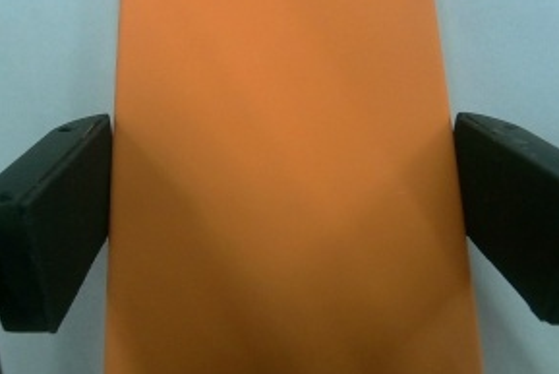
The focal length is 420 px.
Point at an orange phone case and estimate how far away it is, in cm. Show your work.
Pixel: (289, 276)
Edges: (115, 147), (451, 147)
Size in the image = 451 - 115 = 336 px
True size ≈ 6.6 cm
Distance = focal length · true size / size in the image = 420 · 6.6 / 336 = 8.2 cm
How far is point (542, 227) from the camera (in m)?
0.064
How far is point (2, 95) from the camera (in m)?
0.101
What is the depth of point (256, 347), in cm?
7.3
